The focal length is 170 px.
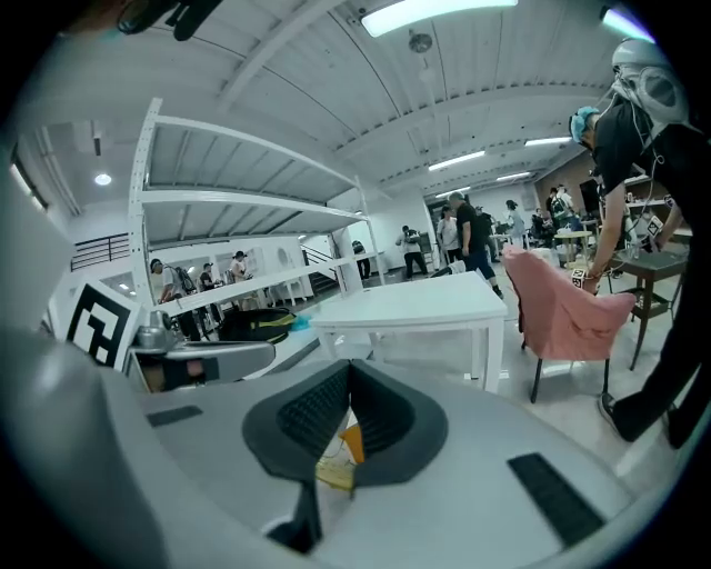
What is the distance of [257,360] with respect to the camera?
0.126 meters

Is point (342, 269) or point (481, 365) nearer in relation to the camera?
point (481, 365)

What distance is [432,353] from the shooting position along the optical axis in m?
1.394

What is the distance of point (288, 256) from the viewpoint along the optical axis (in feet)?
14.118

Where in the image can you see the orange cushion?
(350,443)

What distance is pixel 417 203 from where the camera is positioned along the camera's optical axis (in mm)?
4676

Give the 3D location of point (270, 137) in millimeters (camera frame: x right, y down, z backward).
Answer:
(-988, -1676, -1475)

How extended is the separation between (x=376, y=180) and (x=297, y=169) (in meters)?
3.362

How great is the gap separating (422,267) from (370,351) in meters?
3.462

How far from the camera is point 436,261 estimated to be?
4.866m

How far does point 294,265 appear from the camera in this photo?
14.042 feet

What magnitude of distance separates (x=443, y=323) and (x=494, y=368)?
0.262 metres

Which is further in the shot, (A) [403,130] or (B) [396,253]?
(B) [396,253]

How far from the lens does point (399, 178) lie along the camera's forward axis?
3.926 m

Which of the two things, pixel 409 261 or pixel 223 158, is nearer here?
pixel 223 158

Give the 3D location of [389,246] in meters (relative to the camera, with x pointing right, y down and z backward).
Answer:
(1.108, -1.133, -5.340)

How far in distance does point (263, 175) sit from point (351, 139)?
6.408ft

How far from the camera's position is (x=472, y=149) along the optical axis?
9.089ft
